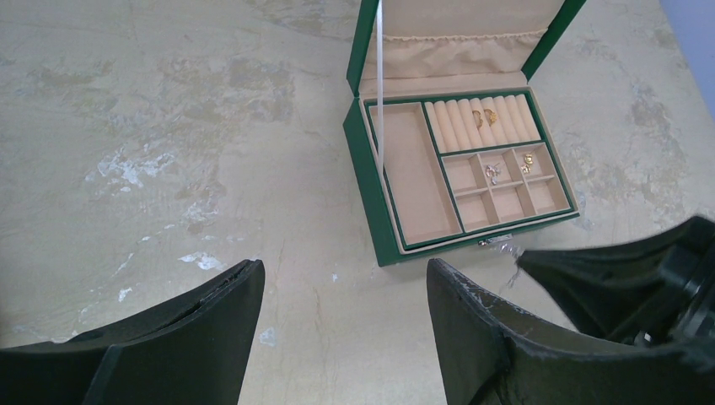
If you start at the lid and move toward the green jewelry box located at (472, 186) in the picture, do you go down or up?
=> down
In which horizontal direction in the image should the gripper be moved to line up with the green jewelry box located at (472, 186)?
=> right
Is the claw left of the lid? (yes/no)
=> yes
